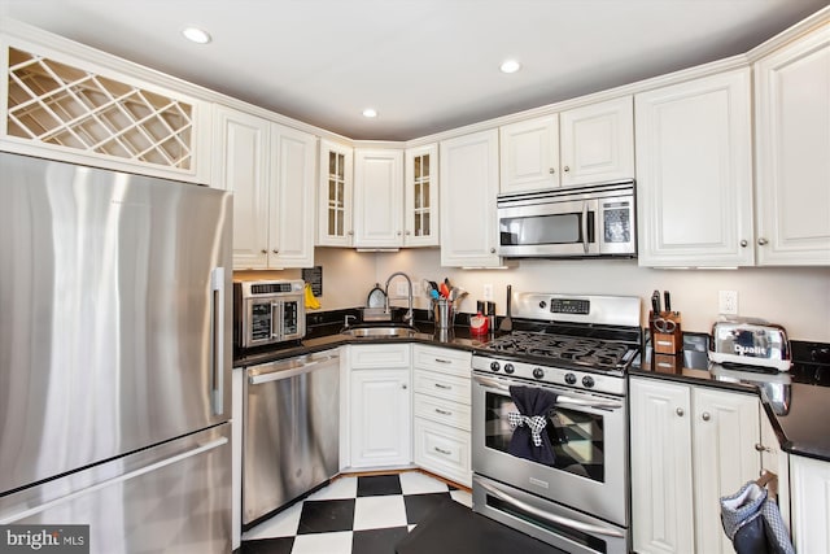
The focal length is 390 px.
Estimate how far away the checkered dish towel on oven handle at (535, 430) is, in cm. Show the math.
Endpoints: (533, 387), (531, 460)
Real span: about 37.2 cm
Span in the image = sqrt((533 - 531)^2 + (460 - 387)^2) = 73 px
Distance from the camera = focal length * real span / span in the image = 390 * 37.2 / 73 = 198.7 cm
